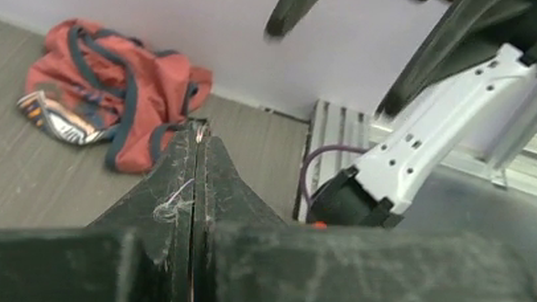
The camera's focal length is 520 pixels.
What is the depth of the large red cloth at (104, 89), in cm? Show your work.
Physical size ≈ 22.4 cm
Opposite edges: (41, 58), (179, 127)
Apparent size = √((179 - 41)² + (127 - 58)²) = 154 px
Depth = focal length · physical size / apparent size = 520 · 22.4 / 154 = 75.6 cm
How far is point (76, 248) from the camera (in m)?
0.035
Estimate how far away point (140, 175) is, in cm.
67.8
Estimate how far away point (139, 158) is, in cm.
66.9
